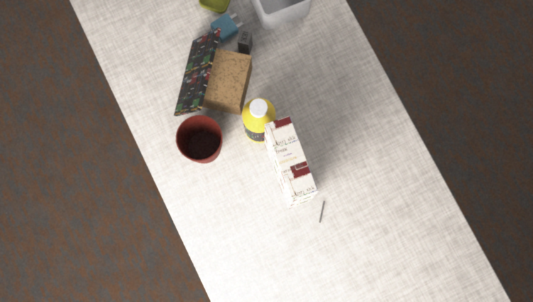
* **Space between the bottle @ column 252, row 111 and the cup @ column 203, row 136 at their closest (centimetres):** 4.2
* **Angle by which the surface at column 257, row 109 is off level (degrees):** 0
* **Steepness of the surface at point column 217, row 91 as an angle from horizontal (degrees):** 0
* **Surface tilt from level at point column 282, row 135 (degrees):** 0
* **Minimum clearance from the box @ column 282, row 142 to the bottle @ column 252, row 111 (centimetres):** 0.5
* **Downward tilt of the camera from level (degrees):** 80
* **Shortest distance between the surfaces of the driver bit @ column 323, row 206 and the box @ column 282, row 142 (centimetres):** 2.4
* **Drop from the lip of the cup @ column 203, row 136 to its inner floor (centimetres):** 9.5
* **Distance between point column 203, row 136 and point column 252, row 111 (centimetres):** 19.9
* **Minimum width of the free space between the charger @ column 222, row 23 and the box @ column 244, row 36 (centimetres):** 1.8
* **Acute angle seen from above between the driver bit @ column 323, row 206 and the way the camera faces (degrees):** 12
